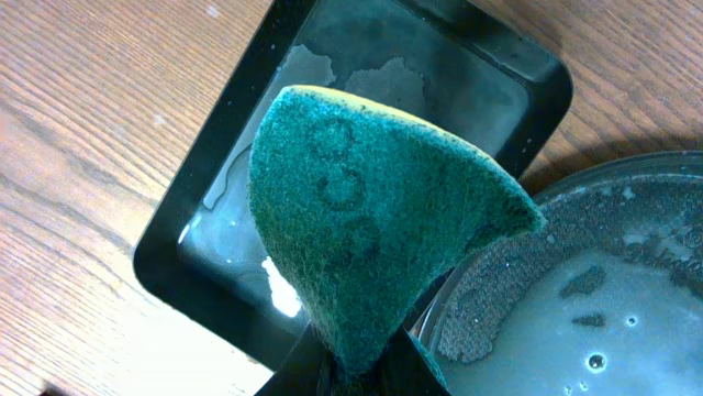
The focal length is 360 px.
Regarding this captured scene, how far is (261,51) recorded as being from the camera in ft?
0.77

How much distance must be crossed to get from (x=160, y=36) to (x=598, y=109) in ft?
1.07

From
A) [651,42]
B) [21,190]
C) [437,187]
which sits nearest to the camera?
[437,187]

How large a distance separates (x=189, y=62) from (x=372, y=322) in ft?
0.87

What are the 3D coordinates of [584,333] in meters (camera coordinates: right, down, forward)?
(0.175, 0.103, 0.268)

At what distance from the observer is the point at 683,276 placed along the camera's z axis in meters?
0.26

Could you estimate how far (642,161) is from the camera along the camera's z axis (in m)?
0.25

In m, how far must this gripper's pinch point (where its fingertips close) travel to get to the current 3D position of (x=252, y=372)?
0.24

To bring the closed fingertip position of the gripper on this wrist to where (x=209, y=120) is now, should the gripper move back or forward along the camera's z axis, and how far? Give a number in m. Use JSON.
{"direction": "forward", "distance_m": 0.133}

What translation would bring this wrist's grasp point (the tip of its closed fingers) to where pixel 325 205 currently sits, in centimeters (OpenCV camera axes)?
(-0.4, -3.3, -2.8)

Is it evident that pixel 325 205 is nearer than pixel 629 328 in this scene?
Yes

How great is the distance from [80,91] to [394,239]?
0.31 metres

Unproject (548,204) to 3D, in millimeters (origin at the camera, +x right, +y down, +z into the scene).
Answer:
(141, 4, 257)

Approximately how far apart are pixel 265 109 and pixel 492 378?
0.891 feet

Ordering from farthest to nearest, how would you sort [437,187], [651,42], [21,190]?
[21,190] → [651,42] → [437,187]

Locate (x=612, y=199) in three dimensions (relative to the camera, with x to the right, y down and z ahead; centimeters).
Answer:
(18.6, 0.1, 25.5)

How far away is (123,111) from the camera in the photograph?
10.69 inches

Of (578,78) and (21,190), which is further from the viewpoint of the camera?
(21,190)

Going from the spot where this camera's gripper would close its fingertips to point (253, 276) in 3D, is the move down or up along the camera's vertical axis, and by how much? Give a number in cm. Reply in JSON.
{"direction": "down", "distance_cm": 2.7}

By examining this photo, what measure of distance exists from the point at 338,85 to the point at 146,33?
15.0cm

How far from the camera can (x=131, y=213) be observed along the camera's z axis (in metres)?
0.28

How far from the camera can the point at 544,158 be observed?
26.0cm

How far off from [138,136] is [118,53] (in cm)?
6.4

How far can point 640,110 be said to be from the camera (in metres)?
0.25

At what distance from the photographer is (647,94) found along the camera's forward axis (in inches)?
9.87

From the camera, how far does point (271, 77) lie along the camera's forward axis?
0.26 metres

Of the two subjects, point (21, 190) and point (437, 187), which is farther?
point (21, 190)
